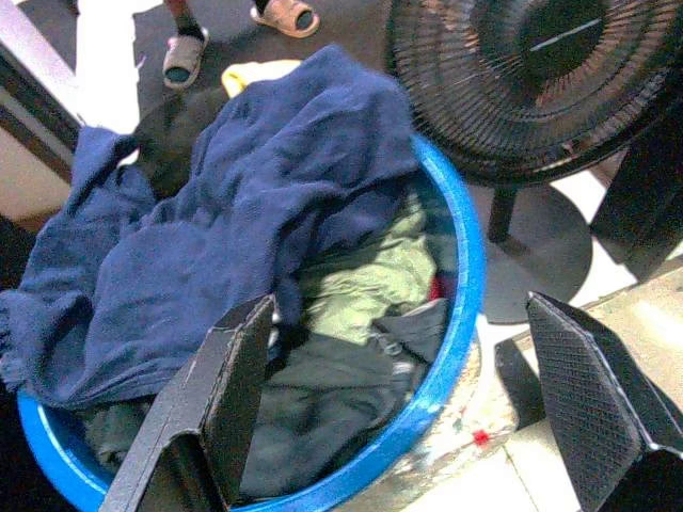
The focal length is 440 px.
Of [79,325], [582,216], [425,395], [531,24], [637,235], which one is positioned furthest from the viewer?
[582,216]

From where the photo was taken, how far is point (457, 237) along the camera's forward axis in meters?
0.270

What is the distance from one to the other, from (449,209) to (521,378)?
59.0 centimetres

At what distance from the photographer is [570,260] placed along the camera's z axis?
823 millimetres

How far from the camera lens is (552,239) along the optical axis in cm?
84.7

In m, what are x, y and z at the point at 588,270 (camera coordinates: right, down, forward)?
(0.454, 0.027, 0.812)

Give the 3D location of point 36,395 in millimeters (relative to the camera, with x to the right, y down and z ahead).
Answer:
(-177, 80, 247)

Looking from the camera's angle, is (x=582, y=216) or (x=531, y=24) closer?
(x=531, y=24)

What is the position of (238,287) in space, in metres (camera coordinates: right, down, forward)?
(-0.056, 0.017, 0.228)

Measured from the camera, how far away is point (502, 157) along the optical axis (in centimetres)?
50.2

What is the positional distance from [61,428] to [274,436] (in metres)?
0.133

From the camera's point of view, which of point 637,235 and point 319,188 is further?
point 637,235

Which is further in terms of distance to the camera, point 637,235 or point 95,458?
point 637,235

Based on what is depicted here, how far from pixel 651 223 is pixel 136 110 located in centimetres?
131.7

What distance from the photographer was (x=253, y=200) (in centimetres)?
25.3

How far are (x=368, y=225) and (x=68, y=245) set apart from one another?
0.210 metres

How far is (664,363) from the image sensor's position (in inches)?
30.09

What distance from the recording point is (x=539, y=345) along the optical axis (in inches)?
4.14

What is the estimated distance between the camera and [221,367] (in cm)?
7.9

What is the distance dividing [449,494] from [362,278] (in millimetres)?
534

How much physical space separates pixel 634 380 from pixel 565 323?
0.019 metres

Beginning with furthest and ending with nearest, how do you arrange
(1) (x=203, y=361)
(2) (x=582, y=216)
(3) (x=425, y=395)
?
(2) (x=582, y=216) > (3) (x=425, y=395) > (1) (x=203, y=361)

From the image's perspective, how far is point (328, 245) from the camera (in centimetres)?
29.8
